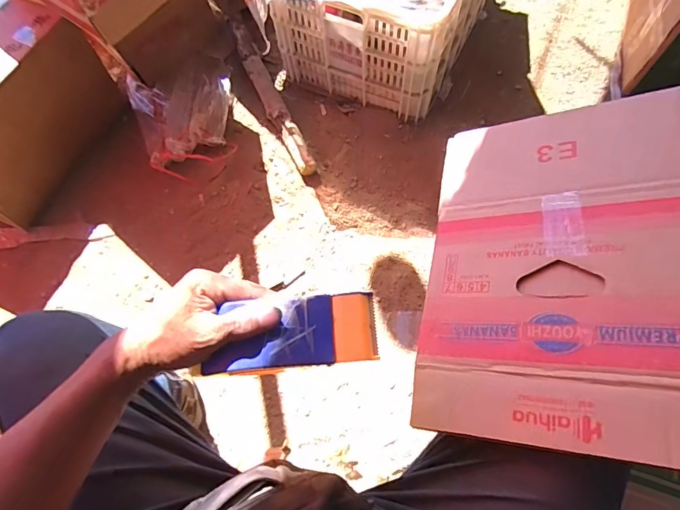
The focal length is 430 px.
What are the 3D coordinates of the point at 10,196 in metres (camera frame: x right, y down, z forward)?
(-0.716, -0.127, 0.929)

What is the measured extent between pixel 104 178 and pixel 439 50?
0.816 metres

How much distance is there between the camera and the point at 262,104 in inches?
43.25

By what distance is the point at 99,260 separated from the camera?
0.971 m

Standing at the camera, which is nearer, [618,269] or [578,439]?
[578,439]

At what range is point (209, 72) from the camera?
1.122m

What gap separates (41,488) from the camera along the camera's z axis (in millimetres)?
304

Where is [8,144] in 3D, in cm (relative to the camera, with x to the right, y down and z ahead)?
(-68.6, -22.9, 88.5)

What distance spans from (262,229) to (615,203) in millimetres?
714

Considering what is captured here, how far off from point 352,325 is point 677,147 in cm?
38.4

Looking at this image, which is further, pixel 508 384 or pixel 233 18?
pixel 233 18

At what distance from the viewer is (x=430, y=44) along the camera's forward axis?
2.747 feet

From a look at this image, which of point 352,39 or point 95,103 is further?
point 95,103

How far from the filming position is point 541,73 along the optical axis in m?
1.120

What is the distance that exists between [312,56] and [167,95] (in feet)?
1.316

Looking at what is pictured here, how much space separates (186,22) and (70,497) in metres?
1.145

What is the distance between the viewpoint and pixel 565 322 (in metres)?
0.404

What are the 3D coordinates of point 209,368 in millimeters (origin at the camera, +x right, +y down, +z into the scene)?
(-110, 96, 360)

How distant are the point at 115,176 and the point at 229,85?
36.7cm

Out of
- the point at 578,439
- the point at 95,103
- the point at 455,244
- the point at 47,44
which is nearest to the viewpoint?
the point at 578,439

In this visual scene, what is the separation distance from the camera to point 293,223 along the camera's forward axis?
3.250 ft

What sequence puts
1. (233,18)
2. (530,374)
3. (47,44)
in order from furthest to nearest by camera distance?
(233,18), (47,44), (530,374)

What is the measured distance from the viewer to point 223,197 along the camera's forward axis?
3.328 ft
